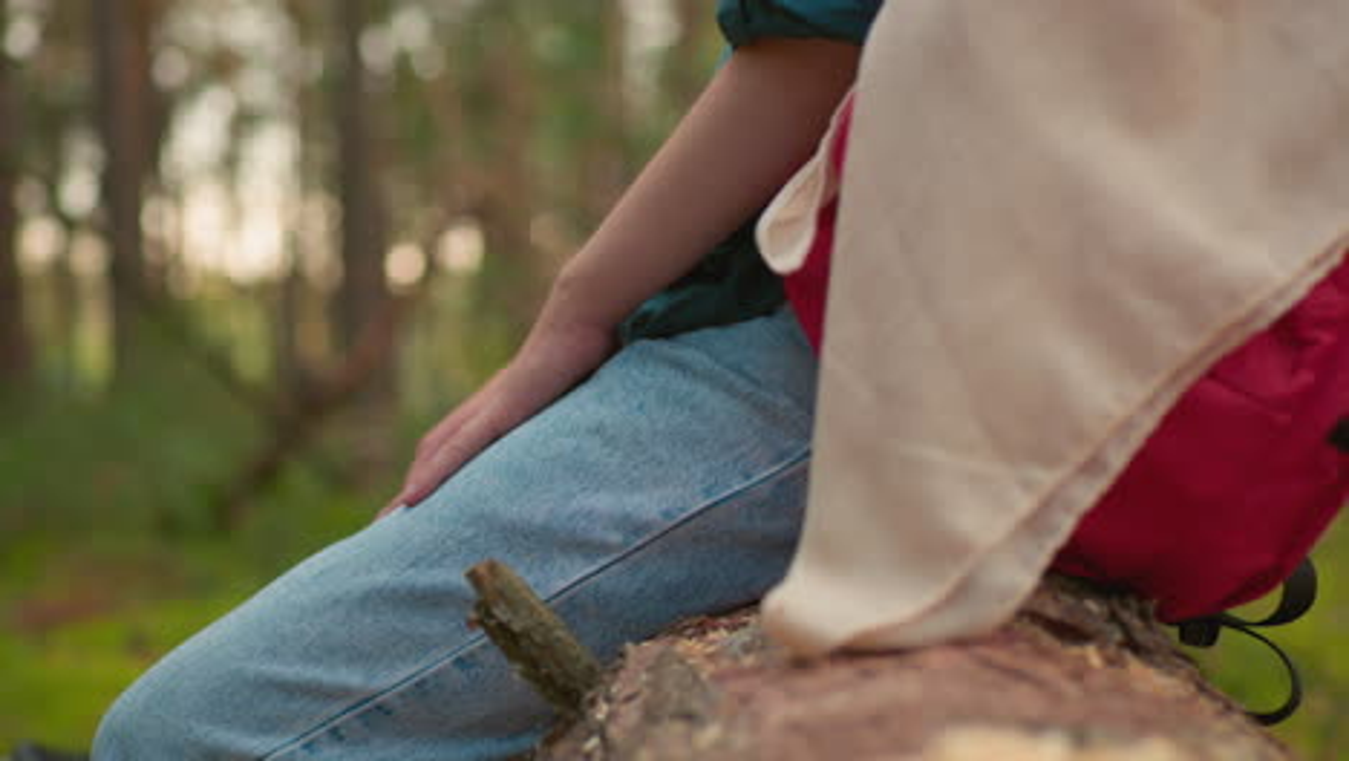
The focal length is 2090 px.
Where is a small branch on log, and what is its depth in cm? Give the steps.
Pixel: (531, 638)
Endpoints: (474, 566), (583, 699)
Apparent span = √((583 - 474)² + (699 - 566)²) = 172 px
True span ≈ 9.0 cm
Depth = focal length · true span / apparent span = 2090 · 9.0 / 172 = 109.4 cm
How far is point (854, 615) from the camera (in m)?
0.976
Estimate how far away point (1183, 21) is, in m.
1.034
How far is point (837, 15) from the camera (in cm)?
112.2
